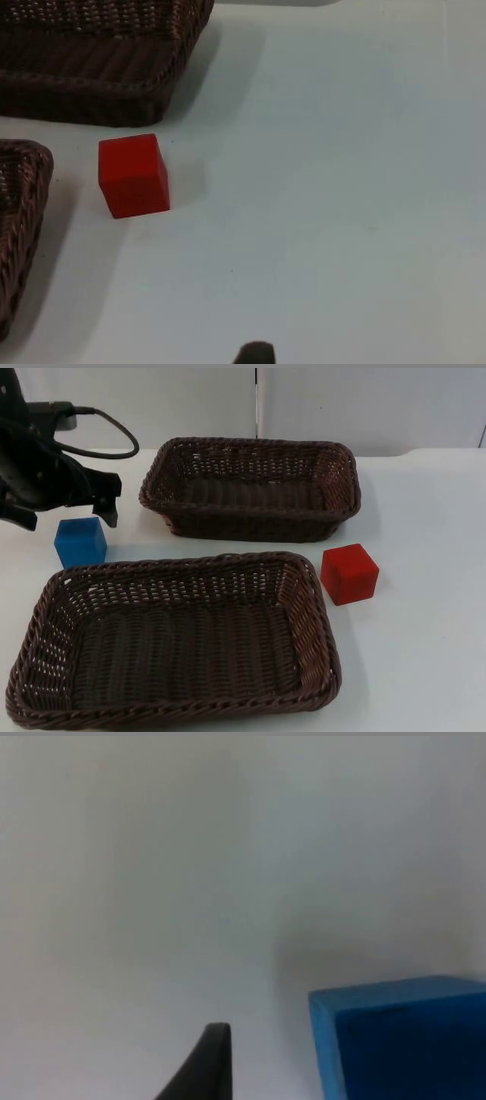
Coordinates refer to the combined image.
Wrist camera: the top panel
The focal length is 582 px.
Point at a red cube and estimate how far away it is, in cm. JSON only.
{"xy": [134, 174], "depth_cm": 46.8}
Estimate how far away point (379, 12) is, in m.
0.707
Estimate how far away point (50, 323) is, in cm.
44.0
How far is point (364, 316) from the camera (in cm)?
43.4
